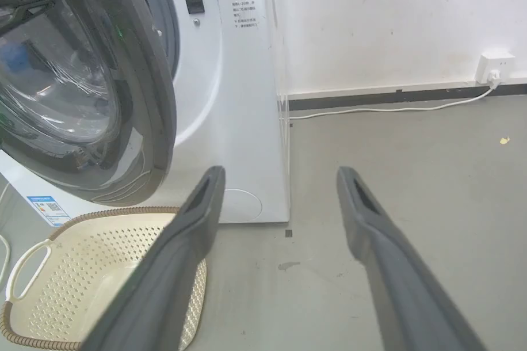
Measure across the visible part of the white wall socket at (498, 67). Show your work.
Real size: about 11.3 cm
Opposite edges: (478, 67), (514, 67)
Size in pixels = 514 - 478 = 36 px
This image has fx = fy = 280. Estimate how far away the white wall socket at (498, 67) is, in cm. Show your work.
Distance = focal length * real size / size in pixels = 280 * 11.3 / 36 = 87.9 cm
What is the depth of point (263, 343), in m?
0.49
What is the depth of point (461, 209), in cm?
65.2
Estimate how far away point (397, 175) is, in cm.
76.0
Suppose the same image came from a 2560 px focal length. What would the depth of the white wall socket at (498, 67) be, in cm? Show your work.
Distance = focal length * real size / size in pixels = 2560 * 11.3 / 36 = 803.6 cm
